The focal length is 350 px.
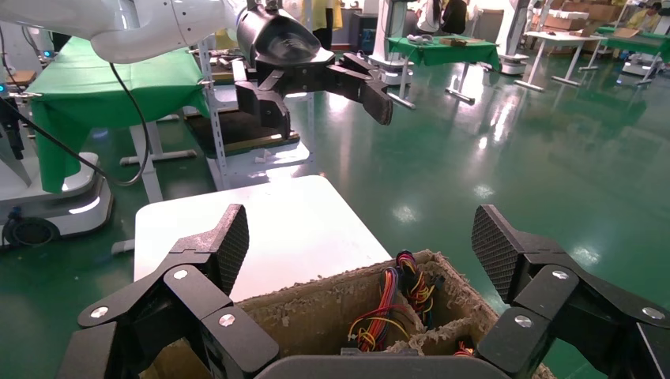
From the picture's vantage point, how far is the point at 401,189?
2444 mm

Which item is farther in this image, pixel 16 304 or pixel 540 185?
pixel 540 185

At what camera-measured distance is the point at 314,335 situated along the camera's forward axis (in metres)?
0.462

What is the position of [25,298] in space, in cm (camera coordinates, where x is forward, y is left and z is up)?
(146.8, 134.1, -45.5)

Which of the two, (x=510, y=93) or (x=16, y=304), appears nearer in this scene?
(x=16, y=304)

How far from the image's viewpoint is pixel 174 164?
95.07 inches

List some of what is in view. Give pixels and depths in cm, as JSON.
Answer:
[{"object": "metal rack", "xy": [213, 119], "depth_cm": 149.0}]

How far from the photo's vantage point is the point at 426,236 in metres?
2.034

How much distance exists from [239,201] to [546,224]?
2020mm

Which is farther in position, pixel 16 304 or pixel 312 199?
pixel 16 304

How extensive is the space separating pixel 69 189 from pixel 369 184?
1.730 metres

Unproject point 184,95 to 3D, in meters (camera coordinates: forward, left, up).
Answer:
(1.340, 0.598, 0.384)

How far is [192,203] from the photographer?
1.013 metres

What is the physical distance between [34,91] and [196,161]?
1.298 meters

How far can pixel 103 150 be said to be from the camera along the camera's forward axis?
102.91 inches

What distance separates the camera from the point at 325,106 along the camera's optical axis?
373.1cm

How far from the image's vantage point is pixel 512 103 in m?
4.107

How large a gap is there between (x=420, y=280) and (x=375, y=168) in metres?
2.261
